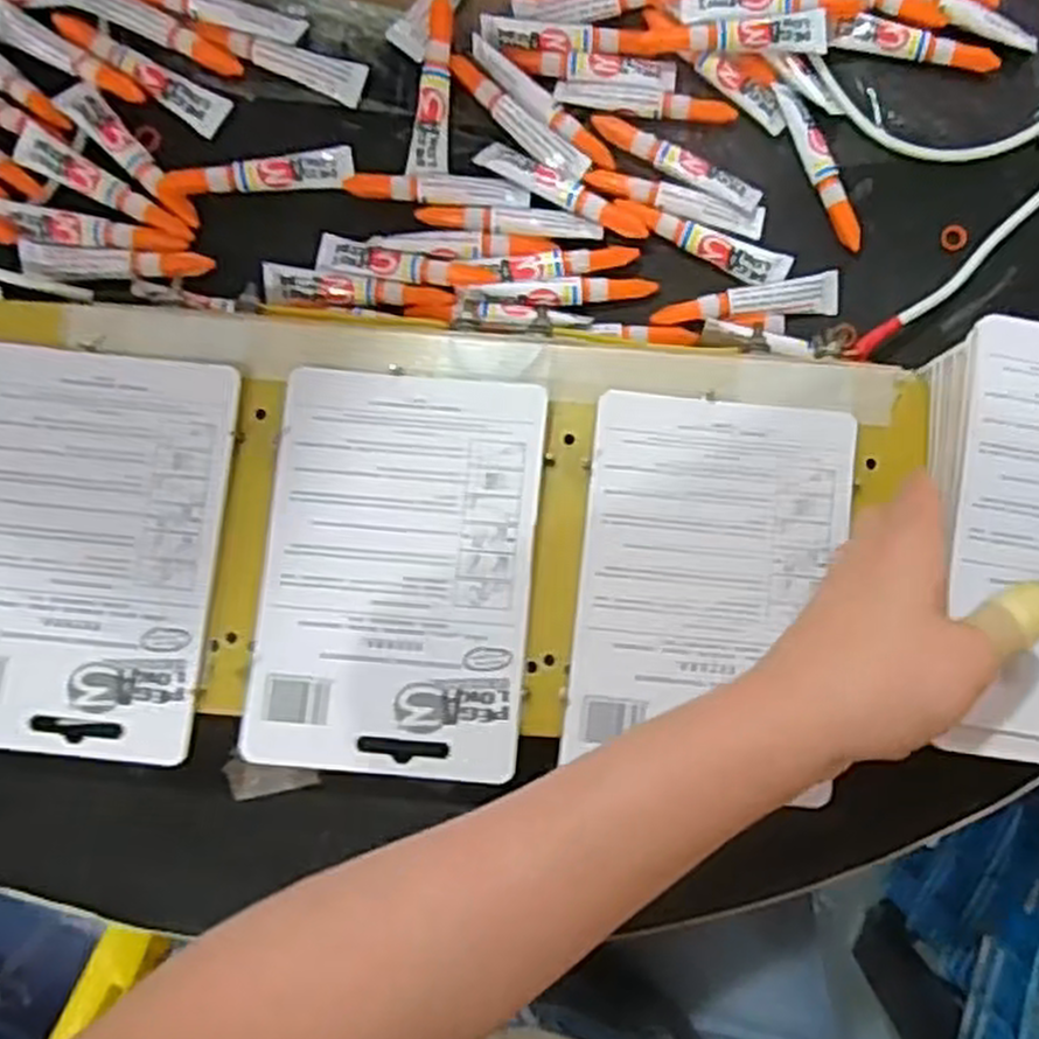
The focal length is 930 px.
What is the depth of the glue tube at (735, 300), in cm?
43.7
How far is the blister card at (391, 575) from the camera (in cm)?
38.9
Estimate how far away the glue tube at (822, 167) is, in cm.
44.8
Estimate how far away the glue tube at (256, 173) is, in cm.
44.0
